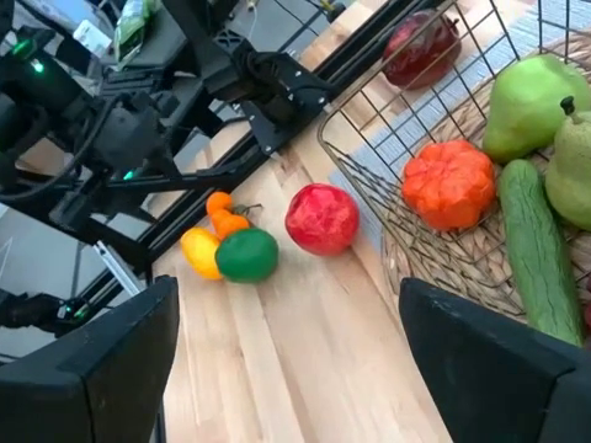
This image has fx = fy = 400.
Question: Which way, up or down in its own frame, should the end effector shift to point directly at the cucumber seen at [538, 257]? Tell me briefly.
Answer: Move the gripper down.

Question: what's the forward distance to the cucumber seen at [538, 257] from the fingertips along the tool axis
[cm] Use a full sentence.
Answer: Projected onto the approach axis, the distance from the fingertips to the cucumber seen at [538, 257] comes to 16.1 centimeters.

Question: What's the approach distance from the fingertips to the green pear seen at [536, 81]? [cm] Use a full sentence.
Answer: The remaining forward travel before the fingers are even with the green pear seen at [536, 81] is 23.8 centimeters.

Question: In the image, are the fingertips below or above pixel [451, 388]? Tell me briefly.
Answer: The fingertips appear above pixel [451, 388] in the image.

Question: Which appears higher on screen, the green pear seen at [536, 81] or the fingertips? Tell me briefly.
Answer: In the picture, the green pear seen at [536, 81] appears higher than the fingertips.

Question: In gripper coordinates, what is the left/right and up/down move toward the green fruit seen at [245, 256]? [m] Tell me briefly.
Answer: Go 0.026 meters to the left and 0.154 meters down.

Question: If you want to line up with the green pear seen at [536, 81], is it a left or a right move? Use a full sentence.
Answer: From the hand's current position, the green pear seen at [536, 81] is to the right.

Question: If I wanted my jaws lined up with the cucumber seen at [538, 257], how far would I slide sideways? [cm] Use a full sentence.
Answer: The side-to-side move that centers the gripper on the cucumber seen at [538, 257] is 19.0 centimeters to the right.

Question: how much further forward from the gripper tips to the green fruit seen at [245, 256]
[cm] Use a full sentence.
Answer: The forward offset of the green fruit seen at [245, 256] from the gripper's fingertips along the tool axis is 35.2 centimeters.

